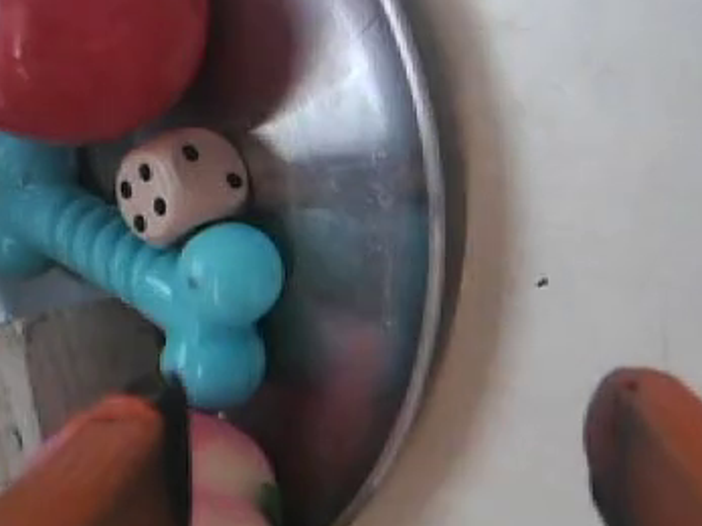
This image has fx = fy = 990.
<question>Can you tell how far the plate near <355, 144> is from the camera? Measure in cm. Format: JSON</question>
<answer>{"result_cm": 27.1}</answer>
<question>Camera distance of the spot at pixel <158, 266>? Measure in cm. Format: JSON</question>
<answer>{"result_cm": 29.6}</answer>
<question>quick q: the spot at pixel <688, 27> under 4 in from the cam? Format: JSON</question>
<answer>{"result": false}</answer>
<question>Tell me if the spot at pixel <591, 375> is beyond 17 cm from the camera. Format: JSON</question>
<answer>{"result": true}</answer>
